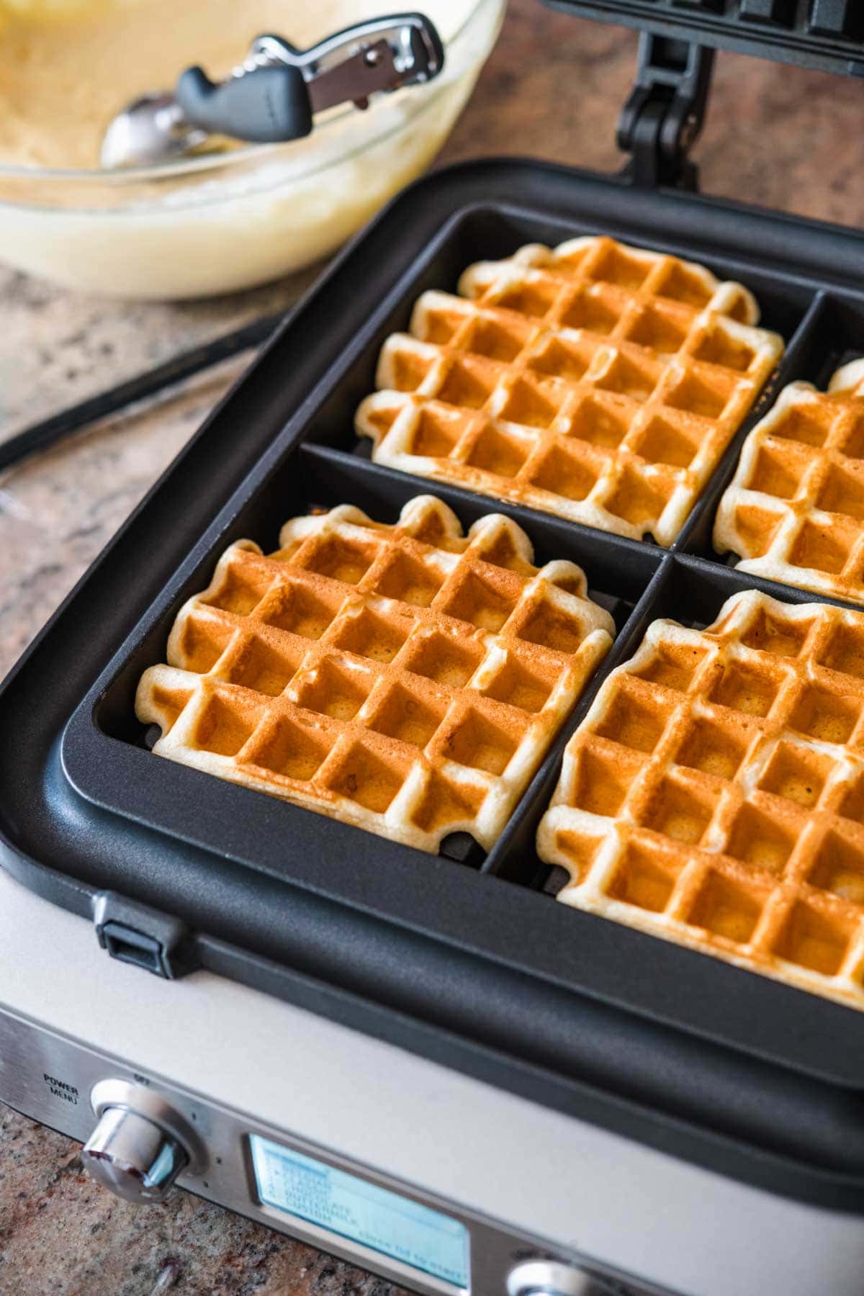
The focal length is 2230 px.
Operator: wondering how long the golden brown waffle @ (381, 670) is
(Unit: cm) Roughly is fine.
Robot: Approximately 13 cm.
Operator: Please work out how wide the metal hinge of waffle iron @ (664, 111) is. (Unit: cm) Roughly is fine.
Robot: Approximately 3 cm.
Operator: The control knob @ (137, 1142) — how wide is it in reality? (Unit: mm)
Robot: Approximately 28 mm.
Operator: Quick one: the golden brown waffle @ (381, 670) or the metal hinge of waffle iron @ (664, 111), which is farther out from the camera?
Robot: The metal hinge of waffle iron.
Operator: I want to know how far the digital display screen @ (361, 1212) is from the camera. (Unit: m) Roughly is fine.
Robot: Approximately 0.56 m.
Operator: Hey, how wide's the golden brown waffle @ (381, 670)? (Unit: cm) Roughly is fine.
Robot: Approximately 9 cm.
